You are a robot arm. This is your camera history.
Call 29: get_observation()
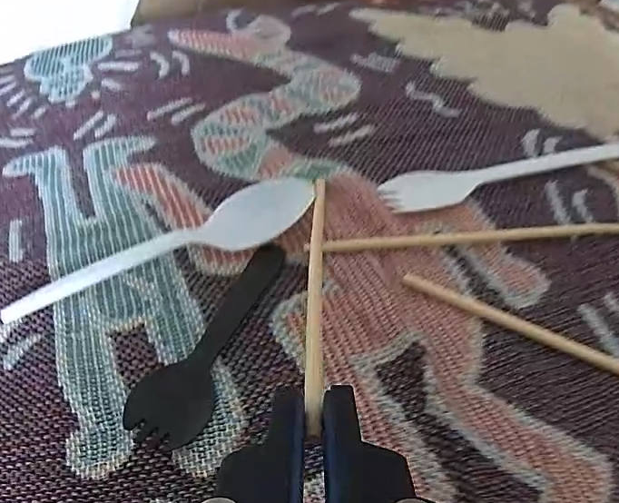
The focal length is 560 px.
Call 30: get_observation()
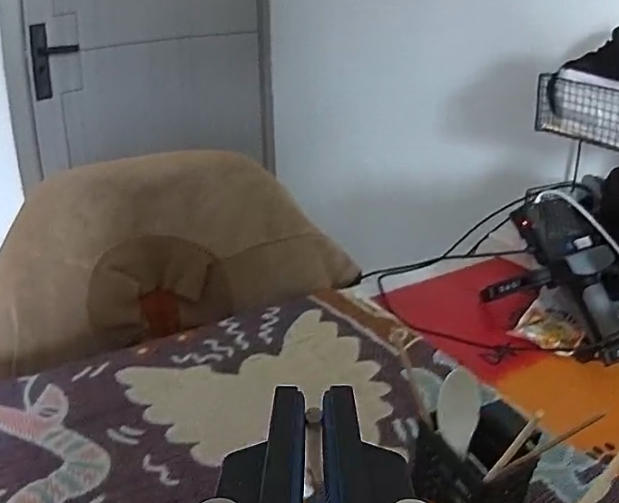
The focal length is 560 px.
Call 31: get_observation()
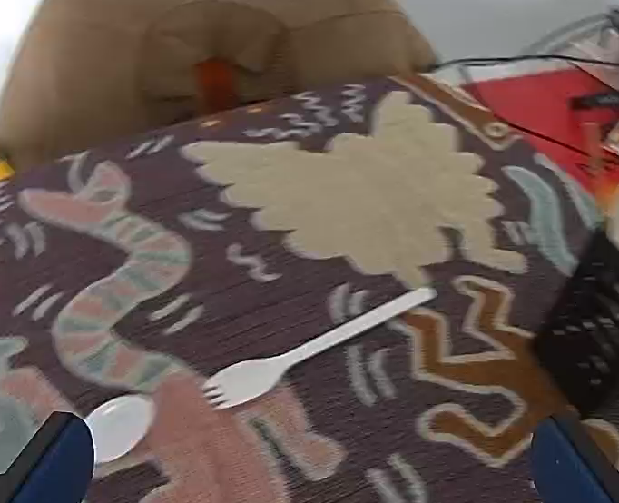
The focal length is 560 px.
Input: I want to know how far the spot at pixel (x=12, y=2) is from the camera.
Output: Looks like 53.1 inches.
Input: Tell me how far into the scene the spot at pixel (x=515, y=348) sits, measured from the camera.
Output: About 15.0 inches.
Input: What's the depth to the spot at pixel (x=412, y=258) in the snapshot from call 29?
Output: 10.0 inches from the camera.
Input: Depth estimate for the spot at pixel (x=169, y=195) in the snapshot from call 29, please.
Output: 11.3 inches.
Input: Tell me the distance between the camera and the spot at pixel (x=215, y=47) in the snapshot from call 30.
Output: That's 69.4 inches.
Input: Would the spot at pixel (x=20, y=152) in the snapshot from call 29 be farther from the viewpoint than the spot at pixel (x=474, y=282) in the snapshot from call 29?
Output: yes
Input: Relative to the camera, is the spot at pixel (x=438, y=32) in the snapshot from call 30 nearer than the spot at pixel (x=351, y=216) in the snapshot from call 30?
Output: yes
